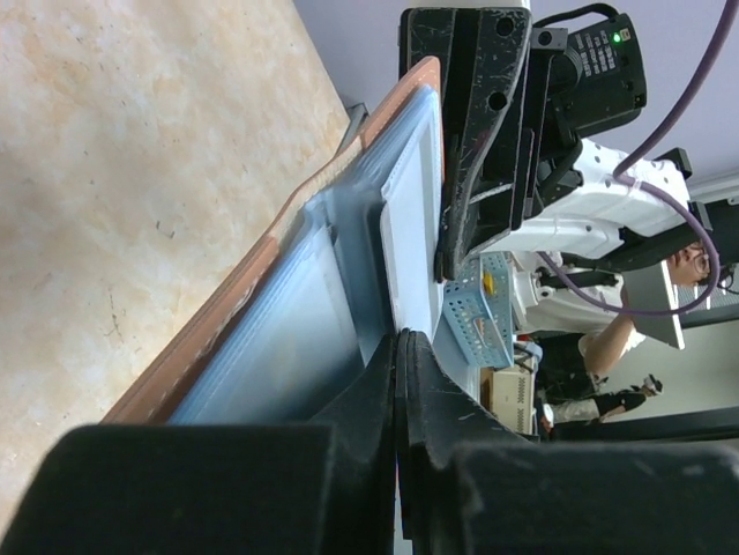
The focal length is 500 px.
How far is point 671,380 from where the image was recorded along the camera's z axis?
405.6cm

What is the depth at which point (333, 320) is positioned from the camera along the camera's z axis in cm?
11.7

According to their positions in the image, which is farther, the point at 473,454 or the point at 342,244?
the point at 342,244

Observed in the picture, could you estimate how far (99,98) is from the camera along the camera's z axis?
32.2 centimetres

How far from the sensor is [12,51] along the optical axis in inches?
10.97

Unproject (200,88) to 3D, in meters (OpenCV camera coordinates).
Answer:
(-0.137, -0.154, 0.415)

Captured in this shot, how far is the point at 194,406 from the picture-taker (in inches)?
3.11

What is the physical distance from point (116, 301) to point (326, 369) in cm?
23.2

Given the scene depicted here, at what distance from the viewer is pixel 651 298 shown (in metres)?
1.01

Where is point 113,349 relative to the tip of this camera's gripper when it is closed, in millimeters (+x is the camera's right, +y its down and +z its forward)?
(-156, 22, 145)

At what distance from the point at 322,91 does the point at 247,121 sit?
0.20 m

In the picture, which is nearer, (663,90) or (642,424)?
(663,90)

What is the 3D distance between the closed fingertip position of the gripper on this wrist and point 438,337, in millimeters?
699

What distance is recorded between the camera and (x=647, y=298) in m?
1.02

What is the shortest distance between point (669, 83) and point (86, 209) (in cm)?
70.3

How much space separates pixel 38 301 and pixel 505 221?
237 mm

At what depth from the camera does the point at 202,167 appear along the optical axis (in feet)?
1.30

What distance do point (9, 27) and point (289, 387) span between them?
0.974ft

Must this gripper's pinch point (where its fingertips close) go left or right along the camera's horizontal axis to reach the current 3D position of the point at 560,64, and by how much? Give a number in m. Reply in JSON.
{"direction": "right", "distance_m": 0.098}

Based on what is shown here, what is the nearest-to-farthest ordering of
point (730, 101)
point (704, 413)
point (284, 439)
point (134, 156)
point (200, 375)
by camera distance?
point (284, 439) → point (200, 375) → point (134, 156) → point (730, 101) → point (704, 413)

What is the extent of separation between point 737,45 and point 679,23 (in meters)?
0.08

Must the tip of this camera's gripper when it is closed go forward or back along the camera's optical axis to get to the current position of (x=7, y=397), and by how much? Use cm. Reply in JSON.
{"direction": "forward", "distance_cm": 9.0}

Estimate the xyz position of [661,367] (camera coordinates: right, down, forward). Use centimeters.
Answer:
(252.0, 77.4, 411.7)

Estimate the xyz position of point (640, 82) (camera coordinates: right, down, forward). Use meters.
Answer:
(0.154, -0.110, 0.271)

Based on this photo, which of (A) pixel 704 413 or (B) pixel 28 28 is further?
(A) pixel 704 413

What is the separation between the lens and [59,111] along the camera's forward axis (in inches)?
11.66

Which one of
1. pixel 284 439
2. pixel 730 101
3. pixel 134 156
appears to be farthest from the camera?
pixel 730 101
